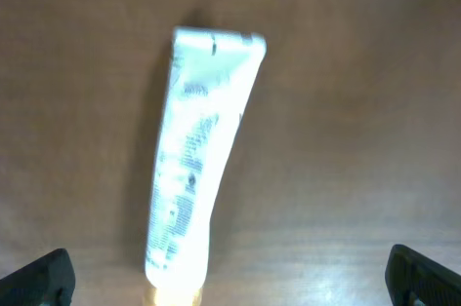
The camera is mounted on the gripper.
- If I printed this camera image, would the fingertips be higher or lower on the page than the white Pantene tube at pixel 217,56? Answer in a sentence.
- In the camera image, the fingertips appear lower than the white Pantene tube at pixel 217,56.
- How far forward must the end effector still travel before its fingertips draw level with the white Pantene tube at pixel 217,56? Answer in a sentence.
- The axial distance from the jaws to the white Pantene tube at pixel 217,56 is 0.157 meters.
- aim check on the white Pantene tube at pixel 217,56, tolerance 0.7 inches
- No
